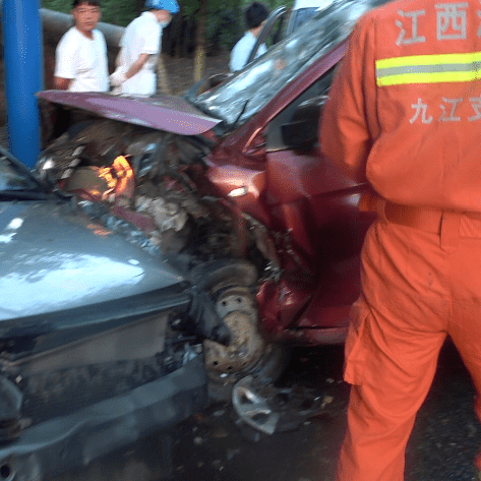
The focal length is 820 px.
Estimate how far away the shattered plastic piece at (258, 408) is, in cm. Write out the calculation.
Opposite edges: (236, 382), (272, 434)
True size ≈ 25.7 cm
Apparent size = sqrt((272 - 236)^2 + (434 - 382)^2) = 63 px
Depth = focal length * true size / apparent size = 820 * 25.7 / 63 = 334.5 cm
